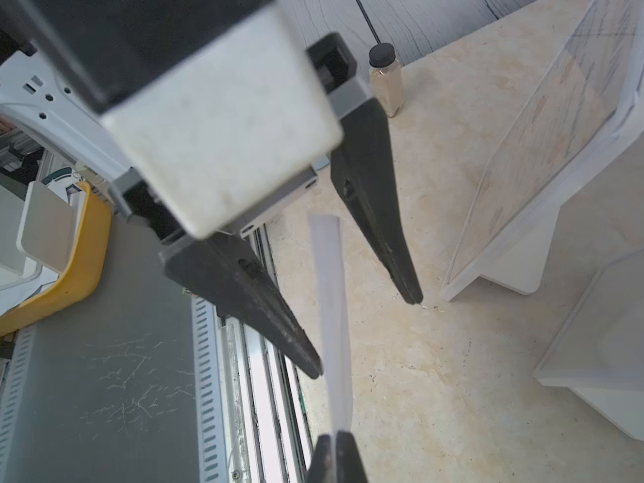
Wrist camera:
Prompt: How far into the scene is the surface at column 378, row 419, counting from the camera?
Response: The surface at column 378, row 419 sits about 0.377 m away.

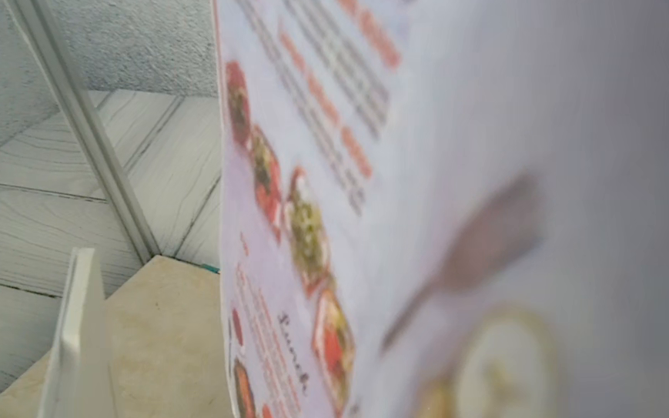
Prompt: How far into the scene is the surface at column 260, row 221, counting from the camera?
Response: The surface at column 260, row 221 sits about 0.119 m away.

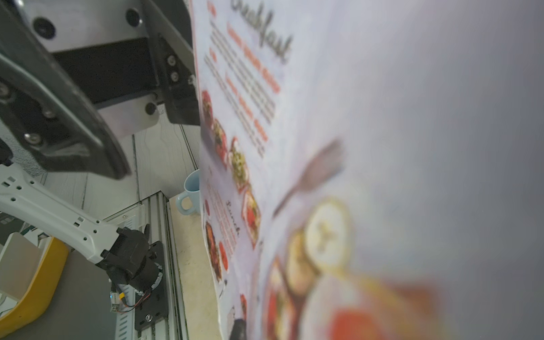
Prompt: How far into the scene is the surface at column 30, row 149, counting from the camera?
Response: The surface at column 30, row 149 sits about 0.099 m away.

